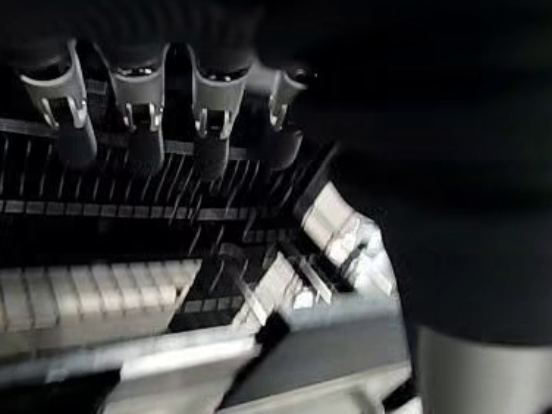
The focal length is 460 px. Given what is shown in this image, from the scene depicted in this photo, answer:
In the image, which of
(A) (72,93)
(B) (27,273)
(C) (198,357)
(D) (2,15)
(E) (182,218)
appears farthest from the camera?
(E) (182,218)

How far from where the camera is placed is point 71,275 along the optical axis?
1.720 ft

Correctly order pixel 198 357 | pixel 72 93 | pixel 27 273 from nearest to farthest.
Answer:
pixel 72 93 → pixel 198 357 → pixel 27 273

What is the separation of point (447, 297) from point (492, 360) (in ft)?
0.038

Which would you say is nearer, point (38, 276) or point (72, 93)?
point (72, 93)

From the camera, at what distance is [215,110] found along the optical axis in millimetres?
159

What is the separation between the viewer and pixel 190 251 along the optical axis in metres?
0.606

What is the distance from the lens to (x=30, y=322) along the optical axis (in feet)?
1.741

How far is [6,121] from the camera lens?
0.387 meters

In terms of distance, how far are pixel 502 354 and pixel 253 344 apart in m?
0.152

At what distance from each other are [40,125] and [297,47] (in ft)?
1.329

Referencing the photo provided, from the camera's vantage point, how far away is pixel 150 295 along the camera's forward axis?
616 millimetres

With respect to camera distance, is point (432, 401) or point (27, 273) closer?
point (432, 401)

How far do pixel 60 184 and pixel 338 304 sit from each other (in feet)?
1.123

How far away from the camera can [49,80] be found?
118 mm

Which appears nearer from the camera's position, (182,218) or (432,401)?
(432,401)

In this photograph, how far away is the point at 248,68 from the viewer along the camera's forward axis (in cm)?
14.0

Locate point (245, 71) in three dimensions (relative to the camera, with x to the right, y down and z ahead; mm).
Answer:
(-9, -39, 139)

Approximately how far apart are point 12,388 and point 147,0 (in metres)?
0.142

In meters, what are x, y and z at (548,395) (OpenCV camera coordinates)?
(0.039, 0.027, 0.070)

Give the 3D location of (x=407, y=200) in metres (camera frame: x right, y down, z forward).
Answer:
(0.017, -0.001, 0.065)

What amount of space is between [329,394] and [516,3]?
0.297m

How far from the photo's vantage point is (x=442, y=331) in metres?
0.071
